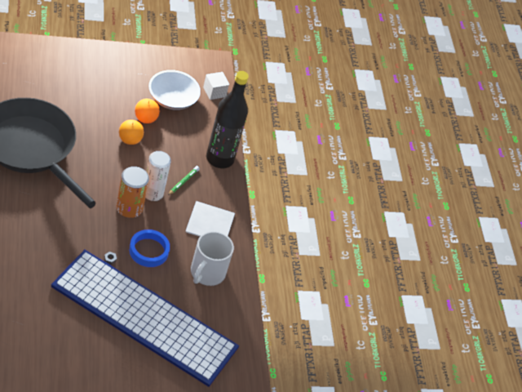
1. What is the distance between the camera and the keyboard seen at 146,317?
around 2.66 meters
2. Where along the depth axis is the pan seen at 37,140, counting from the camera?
around 2.95 meters
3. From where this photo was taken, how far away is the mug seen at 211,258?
around 2.82 meters
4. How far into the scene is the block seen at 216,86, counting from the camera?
around 3.15 meters
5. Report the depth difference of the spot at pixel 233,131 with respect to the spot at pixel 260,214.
around -1.17 meters
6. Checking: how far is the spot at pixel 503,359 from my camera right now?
around 3.90 meters
